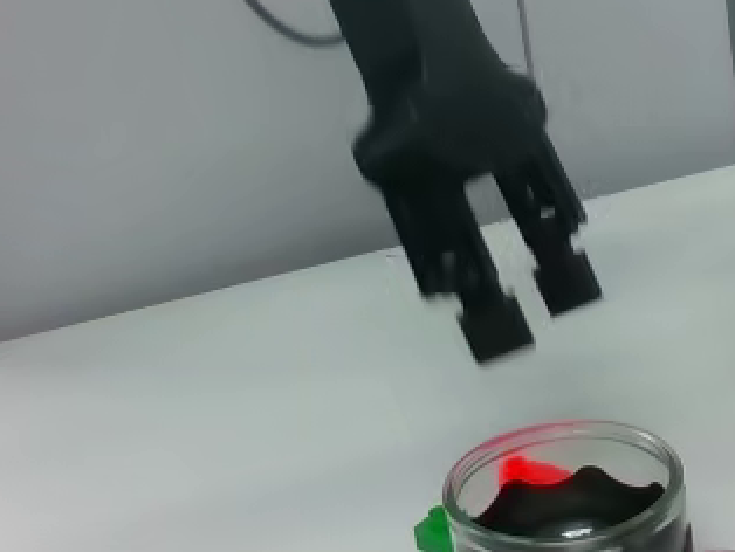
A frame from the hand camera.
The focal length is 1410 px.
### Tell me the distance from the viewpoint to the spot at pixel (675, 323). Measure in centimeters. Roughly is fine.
66cm

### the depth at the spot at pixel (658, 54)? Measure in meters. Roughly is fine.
0.85m

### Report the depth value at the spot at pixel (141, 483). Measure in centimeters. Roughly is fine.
61cm

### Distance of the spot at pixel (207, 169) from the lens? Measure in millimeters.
813mm

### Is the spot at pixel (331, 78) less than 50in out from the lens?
Yep

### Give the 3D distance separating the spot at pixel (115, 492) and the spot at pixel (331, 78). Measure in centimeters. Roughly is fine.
30cm

